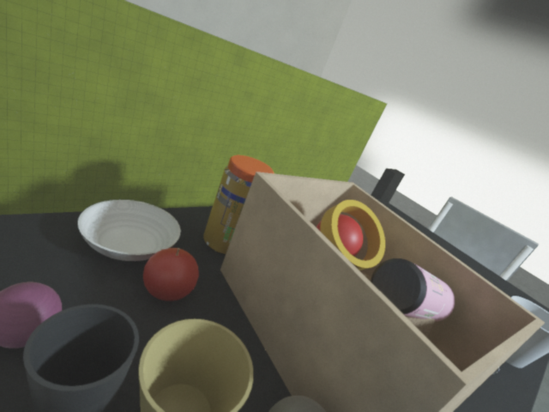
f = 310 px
- Determine the distance from the spot at pixel x=192, y=135 to the can at pixel x=413, y=289. Reply in plain English.
- The distance is about 58.5 centimeters.
- Which has the larger depth value, the spot at pixel x=75, y=400 or the ball at pixel x=25, y=312? Reply in plain English.
- The ball at pixel x=25, y=312, it's more distant.
- Compute the norm of the vector from the ball at pixel x=25, y=312 to the cup at pixel x=80, y=359. Reply in plain English.
- About 6.4 centimeters apart.
- What's the distance from my viewpoint to the spot at pixel x=110, y=243? Reply in plain English.
- 43.7 centimeters.
- Which is farther from the spot the photo was taken from, the can at pixel x=413, y=289 or the spot at pixel x=116, y=289? Reply in plain English.
- That's the spot at pixel x=116, y=289.
